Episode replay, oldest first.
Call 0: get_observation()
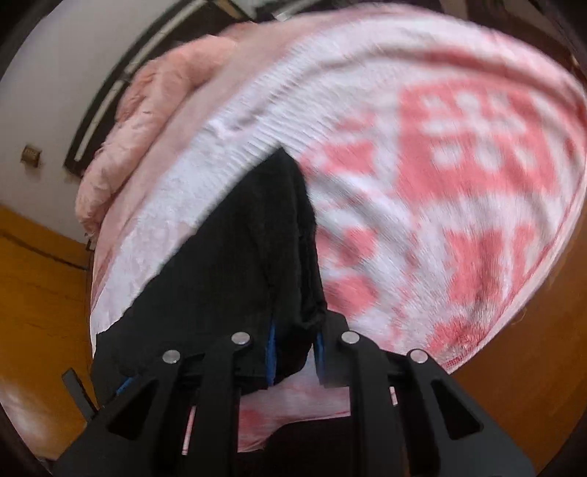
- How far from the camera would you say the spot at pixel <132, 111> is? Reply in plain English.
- The camera is 94.6 cm from the spot at pixel <132, 111>.
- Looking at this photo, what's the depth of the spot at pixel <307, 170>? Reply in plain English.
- I'd estimate 20.7 cm.
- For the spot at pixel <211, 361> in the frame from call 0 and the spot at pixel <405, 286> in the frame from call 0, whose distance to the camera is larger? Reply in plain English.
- Farther: the spot at pixel <405, 286> in the frame from call 0
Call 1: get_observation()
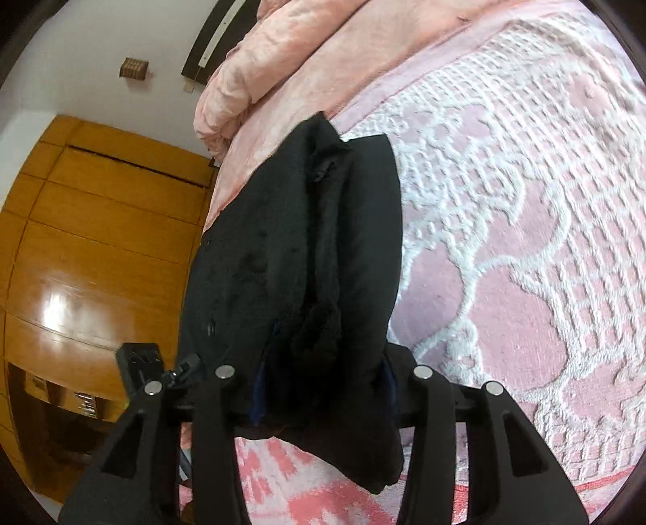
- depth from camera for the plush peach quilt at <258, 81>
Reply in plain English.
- Roughly 59.0 cm.
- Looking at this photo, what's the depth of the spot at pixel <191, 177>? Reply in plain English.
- Approximately 202.0 cm.
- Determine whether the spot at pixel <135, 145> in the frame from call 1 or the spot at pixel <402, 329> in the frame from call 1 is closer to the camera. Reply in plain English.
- The spot at pixel <402, 329> in the frame from call 1, it seems.
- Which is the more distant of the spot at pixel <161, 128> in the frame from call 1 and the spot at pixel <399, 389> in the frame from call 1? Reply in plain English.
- I think the spot at pixel <161, 128> in the frame from call 1.
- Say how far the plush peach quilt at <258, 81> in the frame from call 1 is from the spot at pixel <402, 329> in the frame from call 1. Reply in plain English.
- I get 79.2 cm.
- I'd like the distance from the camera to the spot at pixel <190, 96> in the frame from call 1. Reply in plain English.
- 146.3 cm, roughly.
